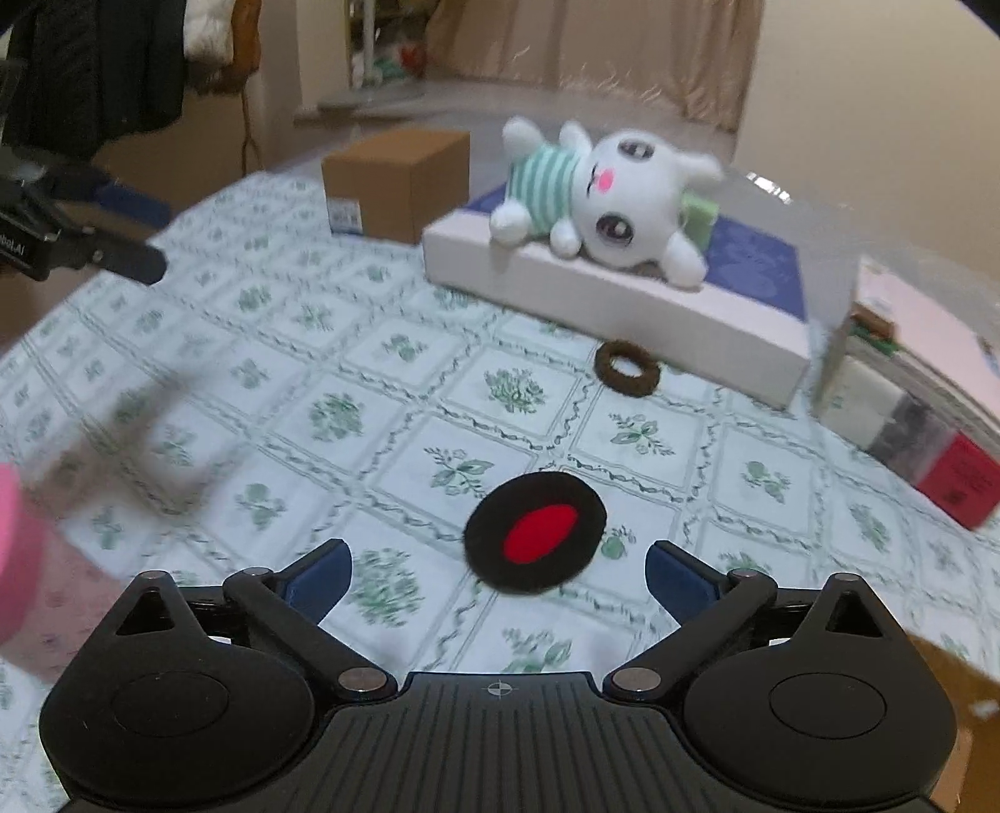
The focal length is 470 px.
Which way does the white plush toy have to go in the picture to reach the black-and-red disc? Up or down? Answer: Down
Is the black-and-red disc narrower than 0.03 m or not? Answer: No
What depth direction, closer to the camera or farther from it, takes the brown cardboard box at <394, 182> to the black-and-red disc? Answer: Closer
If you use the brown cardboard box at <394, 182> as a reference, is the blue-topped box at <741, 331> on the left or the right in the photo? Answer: Right
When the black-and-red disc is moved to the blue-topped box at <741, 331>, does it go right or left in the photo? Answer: Right
